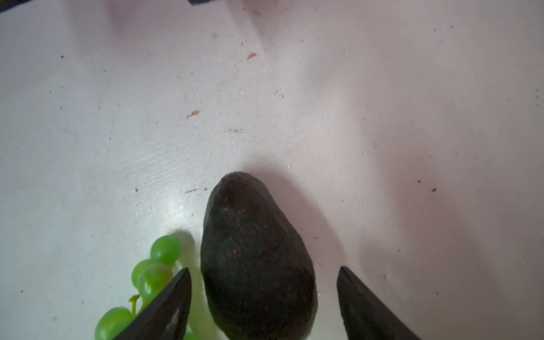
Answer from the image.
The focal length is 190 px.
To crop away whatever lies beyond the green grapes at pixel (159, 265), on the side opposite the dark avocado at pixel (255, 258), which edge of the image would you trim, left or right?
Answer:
left
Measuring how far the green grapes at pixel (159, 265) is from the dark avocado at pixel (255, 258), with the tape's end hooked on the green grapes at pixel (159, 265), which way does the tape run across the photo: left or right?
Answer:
right
